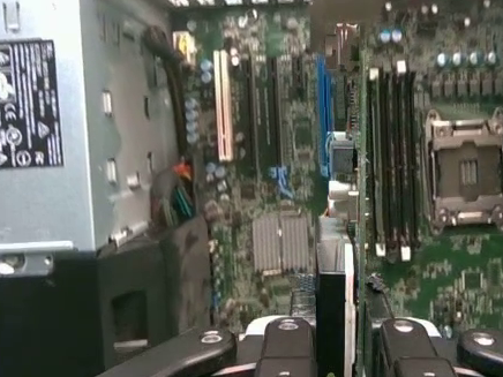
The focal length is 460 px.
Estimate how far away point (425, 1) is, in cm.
36.4
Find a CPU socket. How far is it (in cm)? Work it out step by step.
Location: (470, 158)
Edges: (468, 120), (472, 223)
Size in pixels = √((472 - 468)² + (223 - 120)²) = 103 px
Real size ≈ 8.5 cm
Depth = focal length · real size / size in pixels = 460 · 8.5 / 103 = 38.0 cm
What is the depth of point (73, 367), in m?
0.23
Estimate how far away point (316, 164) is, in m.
0.37
